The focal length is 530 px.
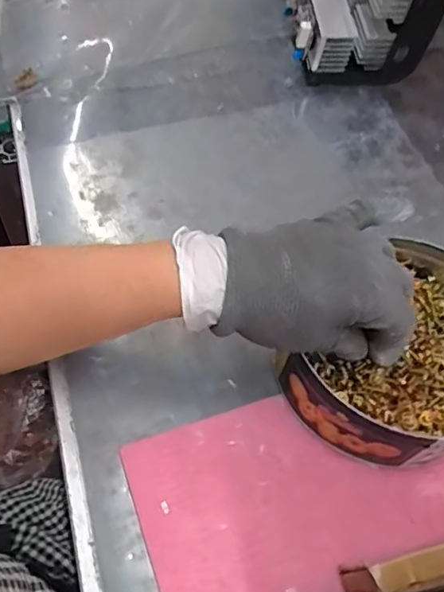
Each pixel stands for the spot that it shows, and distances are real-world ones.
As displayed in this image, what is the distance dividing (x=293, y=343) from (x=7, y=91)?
40.3 cm

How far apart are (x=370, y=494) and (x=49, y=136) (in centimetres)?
41.4

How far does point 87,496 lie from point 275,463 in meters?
0.126

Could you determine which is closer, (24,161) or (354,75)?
(24,161)

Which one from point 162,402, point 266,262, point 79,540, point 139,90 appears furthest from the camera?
point 139,90

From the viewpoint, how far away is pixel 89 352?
0.387 meters

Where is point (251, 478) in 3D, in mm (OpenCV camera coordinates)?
(17, 119, 350)

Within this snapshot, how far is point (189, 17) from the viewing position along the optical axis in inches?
23.92

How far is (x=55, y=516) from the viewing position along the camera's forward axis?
0.480m

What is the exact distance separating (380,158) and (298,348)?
0.917ft

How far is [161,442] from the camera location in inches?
13.98

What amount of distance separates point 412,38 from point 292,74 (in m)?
0.112

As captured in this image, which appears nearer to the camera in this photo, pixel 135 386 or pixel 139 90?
pixel 135 386

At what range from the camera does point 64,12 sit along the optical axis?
61.6 centimetres

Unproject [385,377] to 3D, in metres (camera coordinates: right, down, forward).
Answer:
(0.100, 0.052, 0.353)

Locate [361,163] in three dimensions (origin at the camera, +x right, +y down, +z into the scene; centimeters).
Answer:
(12.6, -12.3, 52.1)

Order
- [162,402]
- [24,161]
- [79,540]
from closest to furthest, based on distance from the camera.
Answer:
[79,540], [162,402], [24,161]

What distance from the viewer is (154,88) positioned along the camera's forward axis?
543mm

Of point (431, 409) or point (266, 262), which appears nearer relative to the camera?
point (266, 262)

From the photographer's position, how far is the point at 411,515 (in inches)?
13.81

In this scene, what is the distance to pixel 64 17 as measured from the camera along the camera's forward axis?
0.618m

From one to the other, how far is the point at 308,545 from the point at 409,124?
0.401 meters

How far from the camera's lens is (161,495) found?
33.6cm
